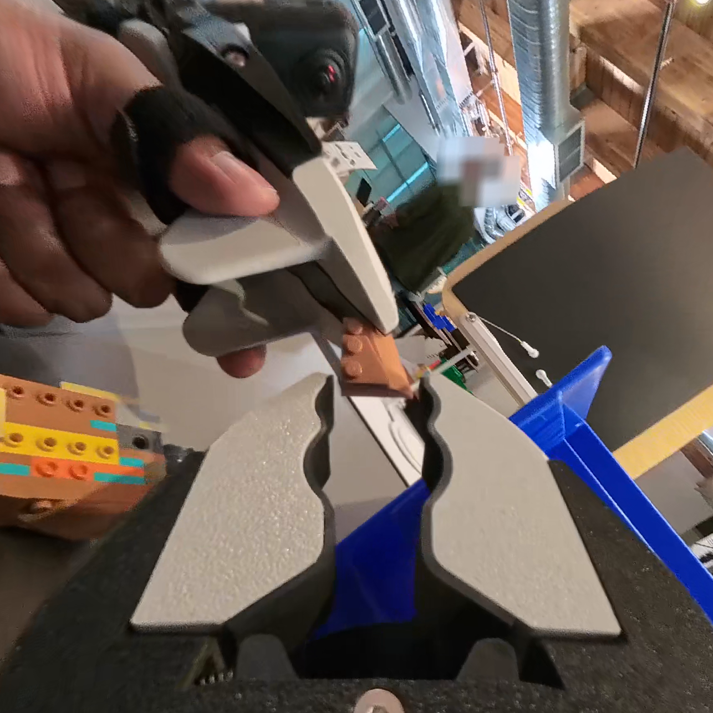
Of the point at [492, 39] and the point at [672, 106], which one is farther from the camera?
the point at [492, 39]
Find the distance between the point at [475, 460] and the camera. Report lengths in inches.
approximately 3.6 inches
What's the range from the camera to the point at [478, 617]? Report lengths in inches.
approximately 2.4 inches
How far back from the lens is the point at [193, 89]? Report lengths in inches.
approximately 6.2 inches
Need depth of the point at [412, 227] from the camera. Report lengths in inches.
approximately 91.8 inches
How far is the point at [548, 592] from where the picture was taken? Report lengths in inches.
approximately 2.5 inches
